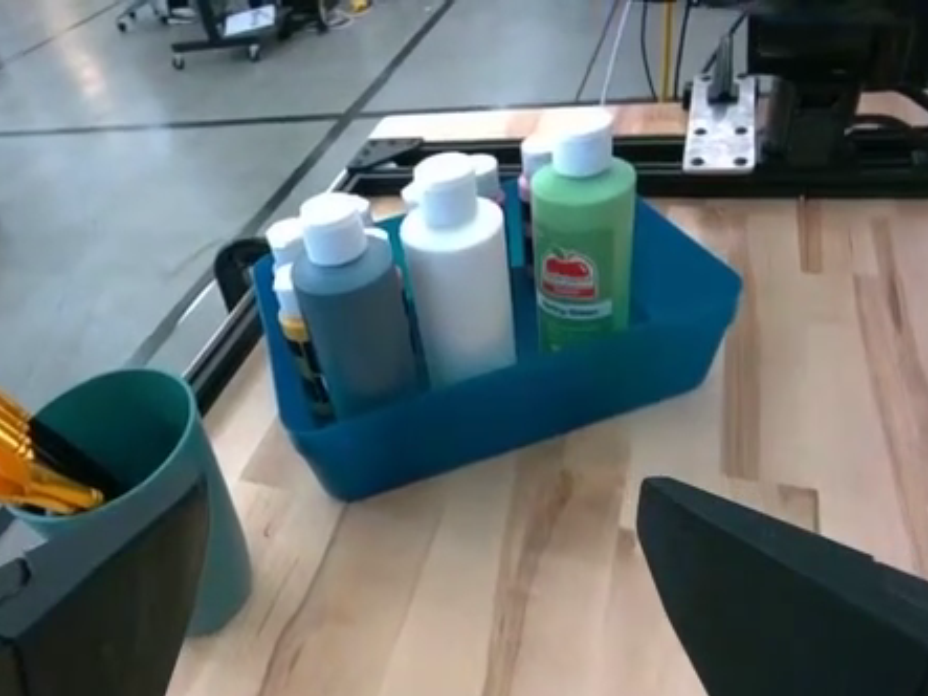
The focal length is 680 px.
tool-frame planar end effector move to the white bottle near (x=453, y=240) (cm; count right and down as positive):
[2.9, -1.2]
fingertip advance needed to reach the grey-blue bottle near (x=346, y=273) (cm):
20.3
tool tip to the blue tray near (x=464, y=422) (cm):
25.1
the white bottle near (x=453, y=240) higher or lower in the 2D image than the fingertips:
higher
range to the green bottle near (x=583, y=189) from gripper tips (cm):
24.9
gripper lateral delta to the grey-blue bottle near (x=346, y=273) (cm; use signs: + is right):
-1.9
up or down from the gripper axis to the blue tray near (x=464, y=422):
down
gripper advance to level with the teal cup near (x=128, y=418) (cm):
20.2
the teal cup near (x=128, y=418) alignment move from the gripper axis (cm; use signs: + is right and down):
[-12.3, 7.1]
